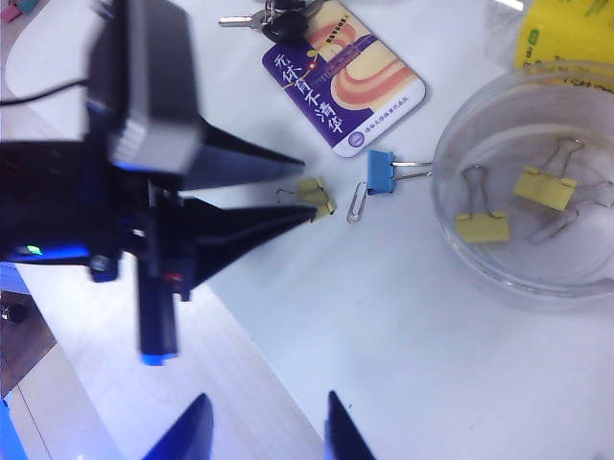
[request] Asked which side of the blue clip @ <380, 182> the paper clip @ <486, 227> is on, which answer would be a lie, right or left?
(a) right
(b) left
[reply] b
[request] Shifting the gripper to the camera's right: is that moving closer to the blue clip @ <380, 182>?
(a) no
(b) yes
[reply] b
